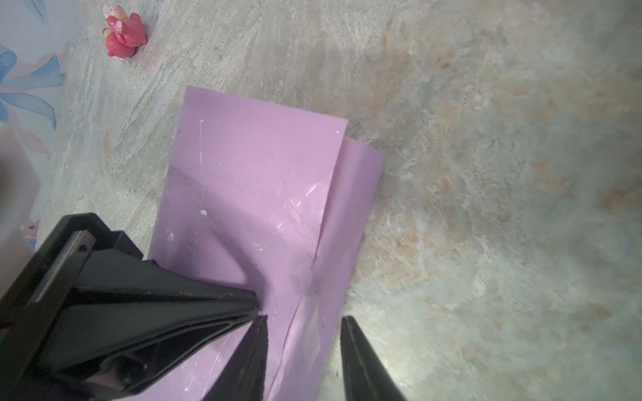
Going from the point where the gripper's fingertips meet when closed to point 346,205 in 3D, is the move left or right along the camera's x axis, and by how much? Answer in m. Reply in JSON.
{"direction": "right", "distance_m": 0.021}

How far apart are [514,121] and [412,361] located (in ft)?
0.545

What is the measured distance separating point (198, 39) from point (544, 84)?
12.70 inches

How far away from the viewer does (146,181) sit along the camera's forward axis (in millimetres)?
304

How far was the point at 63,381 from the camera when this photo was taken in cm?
8.9

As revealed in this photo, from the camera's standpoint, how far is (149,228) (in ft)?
0.979

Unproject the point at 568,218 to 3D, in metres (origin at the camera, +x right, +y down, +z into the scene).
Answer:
(0.153, 0.010, 0.130)

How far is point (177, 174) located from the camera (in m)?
0.155

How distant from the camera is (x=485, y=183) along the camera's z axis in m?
0.147

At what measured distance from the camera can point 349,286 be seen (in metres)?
0.183

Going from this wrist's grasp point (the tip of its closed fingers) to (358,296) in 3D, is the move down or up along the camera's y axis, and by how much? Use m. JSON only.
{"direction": "down", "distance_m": 0.022}

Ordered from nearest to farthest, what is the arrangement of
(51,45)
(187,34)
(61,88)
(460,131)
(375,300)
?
(460,131)
(375,300)
(187,34)
(51,45)
(61,88)

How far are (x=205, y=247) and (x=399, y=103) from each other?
6.68 inches

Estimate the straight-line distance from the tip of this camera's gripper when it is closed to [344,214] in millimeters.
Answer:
51

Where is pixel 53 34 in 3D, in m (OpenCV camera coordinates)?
(-0.497, -0.309, 0.444)

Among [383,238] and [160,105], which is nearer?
[383,238]

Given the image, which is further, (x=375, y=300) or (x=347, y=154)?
(x=375, y=300)

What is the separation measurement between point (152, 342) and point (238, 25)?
27.5 centimetres

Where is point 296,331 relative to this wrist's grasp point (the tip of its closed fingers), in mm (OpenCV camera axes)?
(-3, 13, 22)

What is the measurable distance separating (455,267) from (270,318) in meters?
0.126

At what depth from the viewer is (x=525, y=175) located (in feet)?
0.454

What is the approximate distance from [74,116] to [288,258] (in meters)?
0.521

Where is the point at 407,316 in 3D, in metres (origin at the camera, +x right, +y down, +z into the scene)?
(0.075, 0.079, 0.164)

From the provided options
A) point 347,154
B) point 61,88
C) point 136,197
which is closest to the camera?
point 347,154

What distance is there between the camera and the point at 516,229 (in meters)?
0.140

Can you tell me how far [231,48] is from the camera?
9.64 inches

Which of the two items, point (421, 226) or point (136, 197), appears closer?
point (421, 226)
